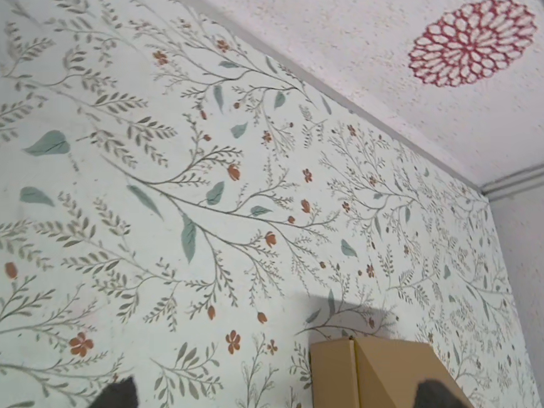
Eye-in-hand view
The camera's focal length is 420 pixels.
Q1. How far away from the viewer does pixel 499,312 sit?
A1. 729 millimetres.

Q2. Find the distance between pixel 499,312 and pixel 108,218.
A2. 674 millimetres.

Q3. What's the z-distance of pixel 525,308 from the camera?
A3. 869 millimetres.

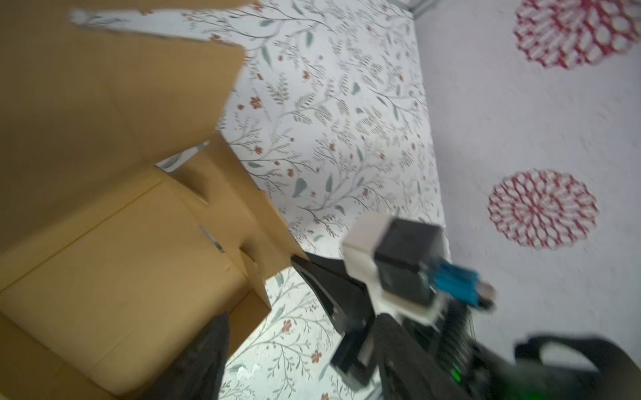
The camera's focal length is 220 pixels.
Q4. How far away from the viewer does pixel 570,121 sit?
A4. 442 millimetres.

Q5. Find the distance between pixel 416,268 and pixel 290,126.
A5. 273 millimetres.

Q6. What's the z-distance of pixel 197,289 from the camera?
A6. 242 millimetres.

